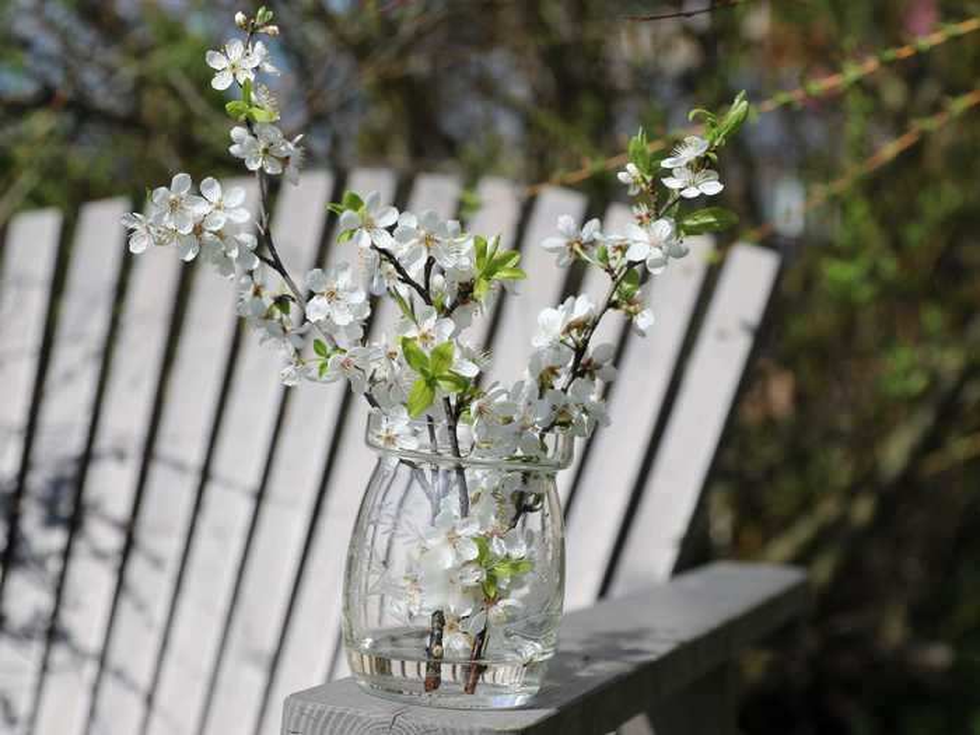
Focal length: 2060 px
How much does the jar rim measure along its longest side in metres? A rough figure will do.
~0.09 m
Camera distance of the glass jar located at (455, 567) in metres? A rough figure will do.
~0.88 m
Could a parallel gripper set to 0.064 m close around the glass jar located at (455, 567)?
no
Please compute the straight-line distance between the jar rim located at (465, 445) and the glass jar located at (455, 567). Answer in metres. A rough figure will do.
~0.07 m
